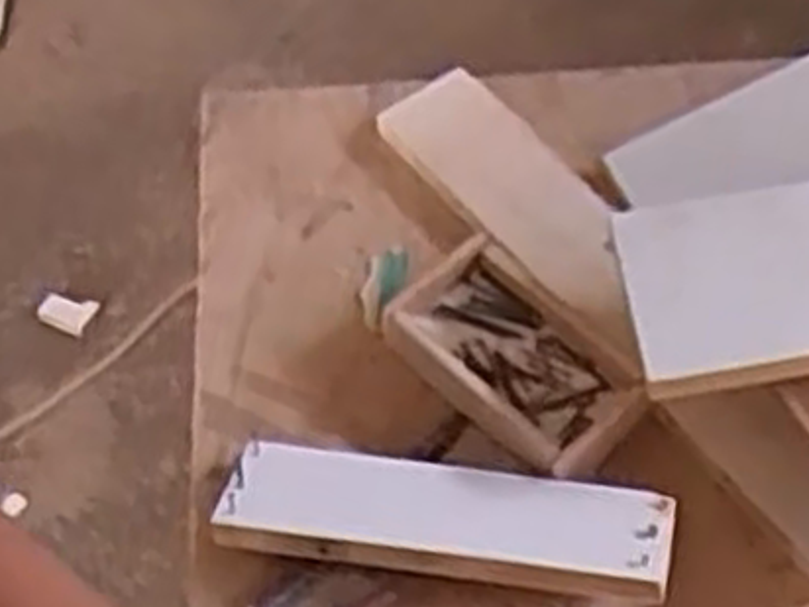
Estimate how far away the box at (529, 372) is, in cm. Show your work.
Edge pixels: (418, 275), (608, 457)
Actual size ~ 14.9 cm
Size in the image = sqrt((608 - 418)**2 + (457 - 275)**2) = 263 px
Focal length ~ 1450 px
Depth = focal length * actual size / size in the image = 1450 * 14.9 / 263 = 82.1 cm
